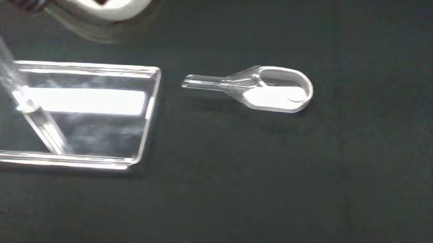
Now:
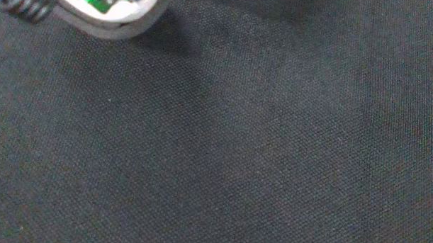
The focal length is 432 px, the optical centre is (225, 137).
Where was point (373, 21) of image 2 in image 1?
[341, 128]
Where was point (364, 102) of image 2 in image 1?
[342, 160]
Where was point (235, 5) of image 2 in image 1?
[285, 131]
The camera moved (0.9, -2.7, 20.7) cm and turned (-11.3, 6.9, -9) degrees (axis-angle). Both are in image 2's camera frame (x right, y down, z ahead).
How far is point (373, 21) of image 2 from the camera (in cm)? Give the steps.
Same point in image 1: (341, 128)
Lens distortion: small
Without the rotation = (341, 128) rotated by (11.3, -6.9, 9) degrees = (295, 57)
Parallax in x = 295 − 373 = -78 px
Pixels from centre = 295 − 225 = 70 px
Depth = (focal length × move right − pixels from centre × move ahead) ÷ parallax = (432 × 0.9 − 70 × 20.7) ÷ (-78) = (388.8 − 1449) ÷ (-78) = -1060.2 ÷ (-78) = 13.6 cm
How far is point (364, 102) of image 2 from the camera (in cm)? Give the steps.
Same point in image 1: (342, 160)
Lens distortion: small
Without the rotation = (342, 160) rotated by (11.3, -6.9, 9) degrees = (290, 89)
Parallax in x = 290 − 364 = -74 px
Pixels from centre = 290 − 225 = 65 px
Depth = (focal length × move right − pixels from centre × move ahead) ÷ parallax = (432 × 0.9 − 65 × 20.7) ÷ (-74) = (388.8 − 1345.5) ÷ (-74) = -956.7 ÷ (-74) = 12.9 cm
